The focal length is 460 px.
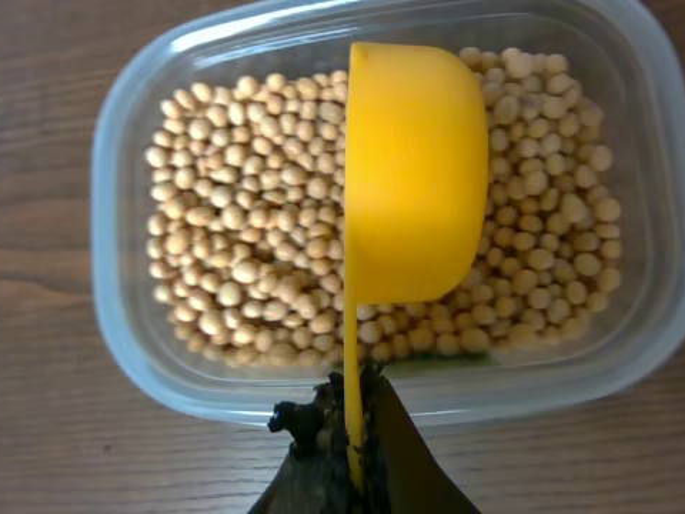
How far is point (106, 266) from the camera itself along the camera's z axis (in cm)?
13.2

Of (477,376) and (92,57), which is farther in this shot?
(92,57)

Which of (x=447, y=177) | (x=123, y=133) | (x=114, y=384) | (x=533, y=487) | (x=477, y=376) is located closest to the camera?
(x=447, y=177)

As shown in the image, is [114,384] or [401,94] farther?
[114,384]

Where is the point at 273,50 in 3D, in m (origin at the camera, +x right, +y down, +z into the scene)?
(-0.021, -0.064, 0.142)

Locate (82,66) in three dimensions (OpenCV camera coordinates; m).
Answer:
(-0.129, -0.094, 0.227)

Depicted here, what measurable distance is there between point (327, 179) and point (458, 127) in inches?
2.29

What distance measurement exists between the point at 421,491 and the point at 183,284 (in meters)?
0.105

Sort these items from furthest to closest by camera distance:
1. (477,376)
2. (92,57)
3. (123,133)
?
(92,57) > (123,133) > (477,376)

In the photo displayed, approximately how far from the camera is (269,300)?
14.2 cm

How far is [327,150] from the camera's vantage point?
5.78 inches

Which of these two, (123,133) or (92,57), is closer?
(123,133)

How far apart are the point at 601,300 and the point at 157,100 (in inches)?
5.61

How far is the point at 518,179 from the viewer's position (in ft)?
0.455

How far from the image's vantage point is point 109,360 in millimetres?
206

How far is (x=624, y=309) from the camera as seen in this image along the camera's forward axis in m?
0.119

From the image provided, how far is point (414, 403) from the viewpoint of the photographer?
118 mm

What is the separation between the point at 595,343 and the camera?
11.8cm

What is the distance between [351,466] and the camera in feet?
0.206

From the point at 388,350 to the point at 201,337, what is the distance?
0.184 ft

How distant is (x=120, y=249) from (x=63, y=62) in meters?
0.154

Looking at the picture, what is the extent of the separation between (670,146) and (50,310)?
0.245 meters

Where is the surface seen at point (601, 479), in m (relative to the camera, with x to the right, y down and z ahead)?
(0.096, 0.082, 0.170)
